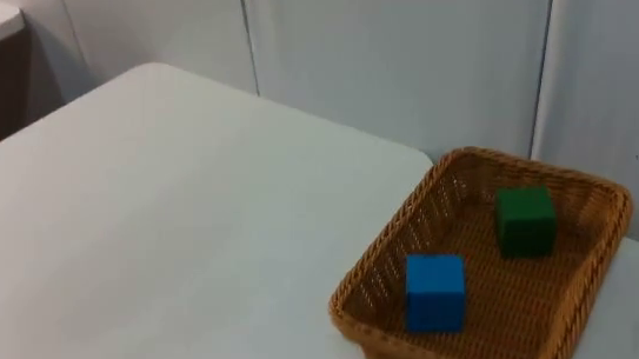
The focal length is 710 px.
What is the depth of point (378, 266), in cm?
64.7
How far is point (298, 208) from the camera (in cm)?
80.2
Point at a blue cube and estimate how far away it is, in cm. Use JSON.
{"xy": [437, 301], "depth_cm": 61.3}
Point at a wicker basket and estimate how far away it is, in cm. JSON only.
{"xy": [528, 305], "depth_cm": 66.1}
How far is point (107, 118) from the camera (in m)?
0.966
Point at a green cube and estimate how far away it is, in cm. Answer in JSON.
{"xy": [525, 213], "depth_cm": 68.0}
